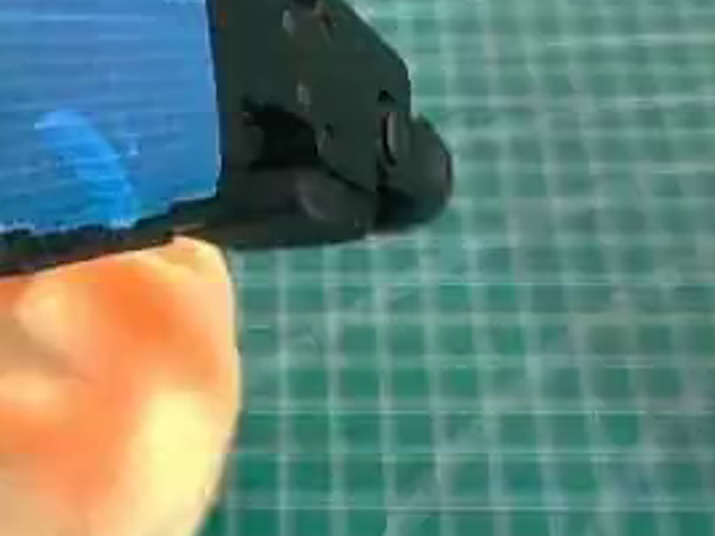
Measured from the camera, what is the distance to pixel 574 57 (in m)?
0.249

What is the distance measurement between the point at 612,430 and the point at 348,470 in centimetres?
4.9

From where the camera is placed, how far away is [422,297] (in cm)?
21.0

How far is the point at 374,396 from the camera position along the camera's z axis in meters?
0.197

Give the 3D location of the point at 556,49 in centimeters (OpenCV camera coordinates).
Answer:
(4.4, -4.9, 25.1)

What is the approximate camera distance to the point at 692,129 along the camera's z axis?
0.779 feet

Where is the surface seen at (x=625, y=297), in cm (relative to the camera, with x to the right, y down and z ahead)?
(5.1, 0.6, 21.2)

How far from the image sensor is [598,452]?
0.192 meters

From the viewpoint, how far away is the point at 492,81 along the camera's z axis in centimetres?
24.5

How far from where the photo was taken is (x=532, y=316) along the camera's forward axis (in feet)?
0.685

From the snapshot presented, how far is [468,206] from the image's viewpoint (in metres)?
0.224

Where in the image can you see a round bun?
[41,409]
